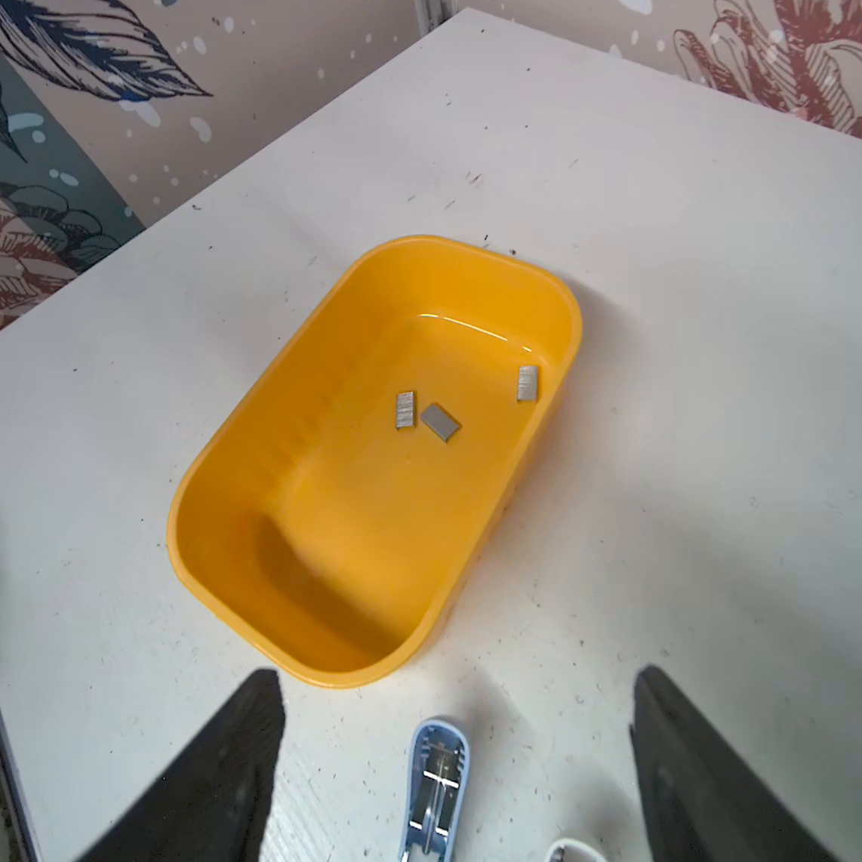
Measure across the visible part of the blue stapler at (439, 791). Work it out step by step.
Real size ≈ 2.6 cm
Edge pixels: (408, 788), (464, 794)
Apparent size = sqrt((464 - 408)^2 + (794 - 788)^2) = 56 px
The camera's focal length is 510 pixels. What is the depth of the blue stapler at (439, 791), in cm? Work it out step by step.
Distance from the camera = focal length * real size / apparent size = 510 * 2.6 / 56 = 23.7 cm
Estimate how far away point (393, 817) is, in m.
0.246
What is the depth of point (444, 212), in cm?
45.4
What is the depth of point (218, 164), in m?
0.603
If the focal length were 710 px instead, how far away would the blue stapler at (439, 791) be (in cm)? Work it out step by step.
Distance from the camera = focal length * real size / apparent size = 710 * 2.6 / 56 = 33.0 cm
